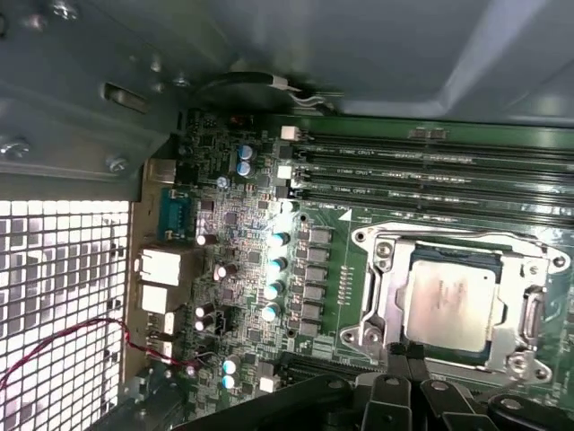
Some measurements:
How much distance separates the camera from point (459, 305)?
Around 6.8 inches.
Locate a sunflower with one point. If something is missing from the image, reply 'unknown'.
unknown
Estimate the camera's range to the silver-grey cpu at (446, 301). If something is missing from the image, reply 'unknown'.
Around 6.9 inches.
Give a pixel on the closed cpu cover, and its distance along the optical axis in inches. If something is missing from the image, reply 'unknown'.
(529, 310), 6.6 inches
